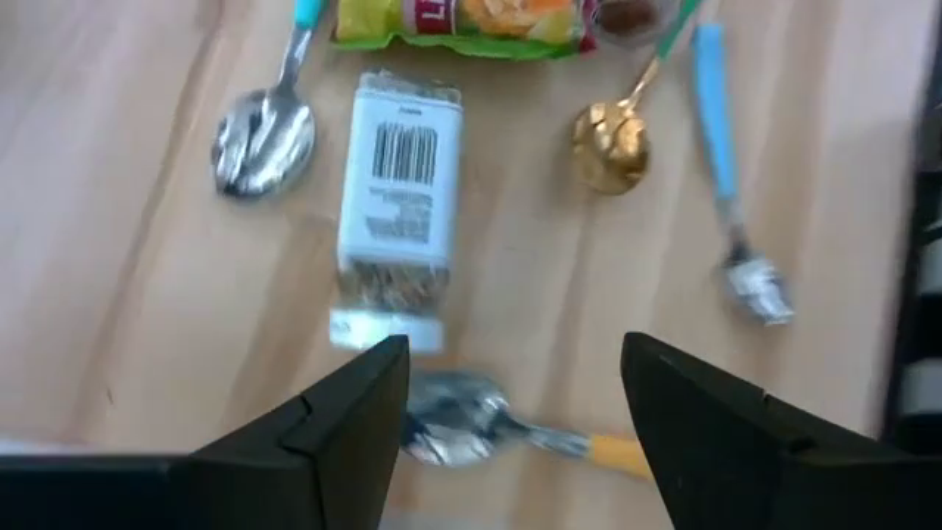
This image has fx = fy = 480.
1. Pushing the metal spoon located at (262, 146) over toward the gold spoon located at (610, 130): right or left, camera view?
Right
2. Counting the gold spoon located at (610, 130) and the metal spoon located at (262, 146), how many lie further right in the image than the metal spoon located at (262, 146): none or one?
One
